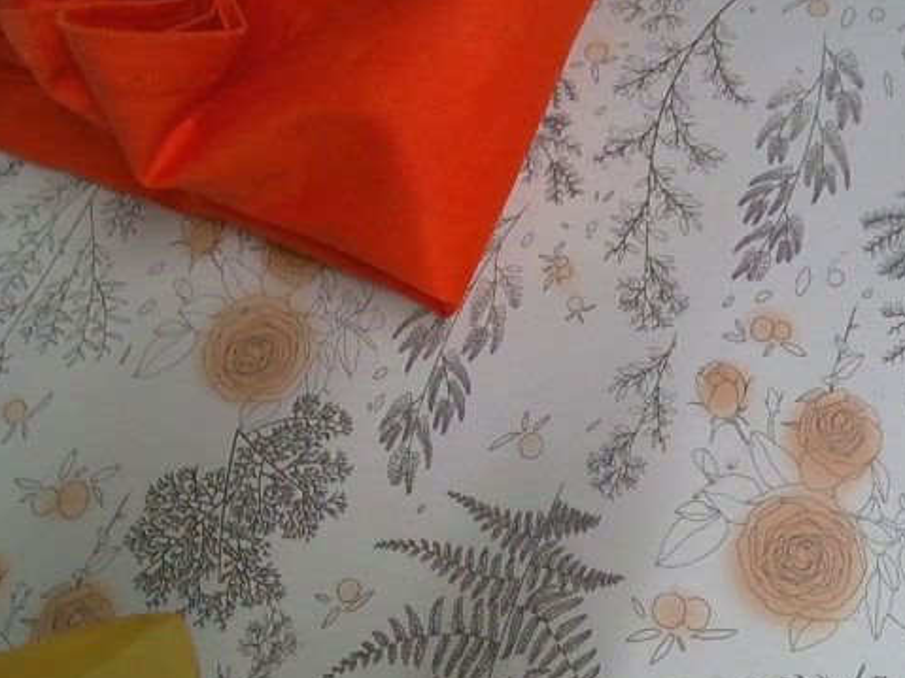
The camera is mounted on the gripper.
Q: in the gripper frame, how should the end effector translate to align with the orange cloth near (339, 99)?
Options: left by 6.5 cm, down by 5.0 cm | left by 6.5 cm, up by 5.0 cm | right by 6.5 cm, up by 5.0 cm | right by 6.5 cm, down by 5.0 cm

left by 6.5 cm, up by 5.0 cm

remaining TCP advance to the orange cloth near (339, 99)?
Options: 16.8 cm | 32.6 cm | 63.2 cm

16.8 cm

